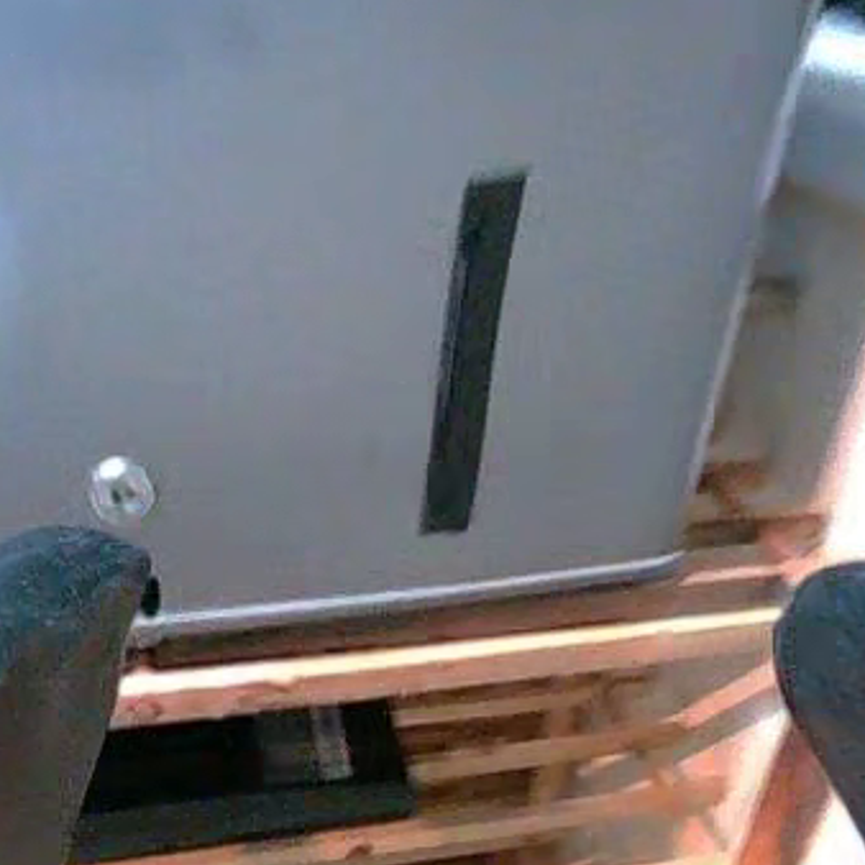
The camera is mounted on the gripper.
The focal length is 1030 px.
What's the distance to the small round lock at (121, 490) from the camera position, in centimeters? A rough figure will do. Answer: 32
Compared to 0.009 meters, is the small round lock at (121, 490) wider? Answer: yes
